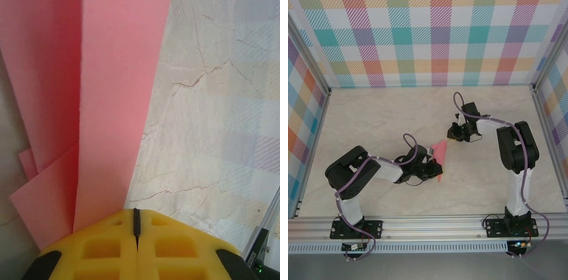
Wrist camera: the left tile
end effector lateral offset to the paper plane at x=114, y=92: left 0.7 centimeters
